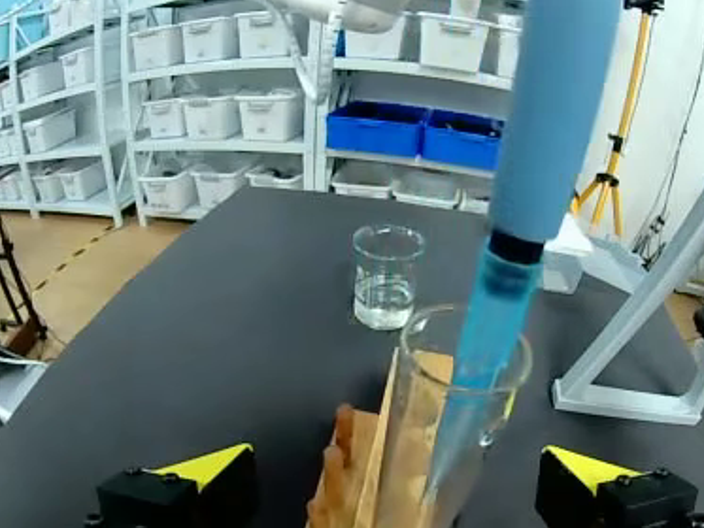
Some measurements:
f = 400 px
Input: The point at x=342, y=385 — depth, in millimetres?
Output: I'd say 314 mm.
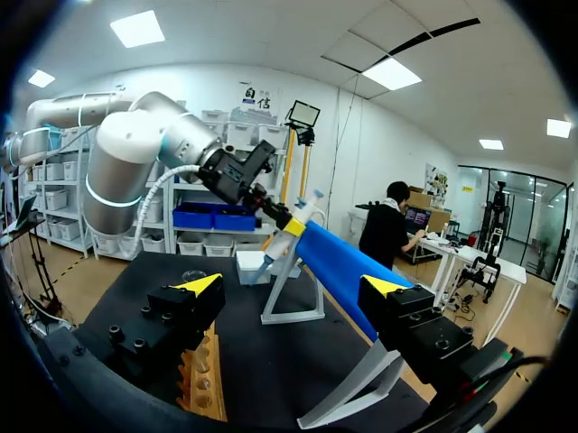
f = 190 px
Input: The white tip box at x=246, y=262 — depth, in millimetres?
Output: I'd say 592 mm.
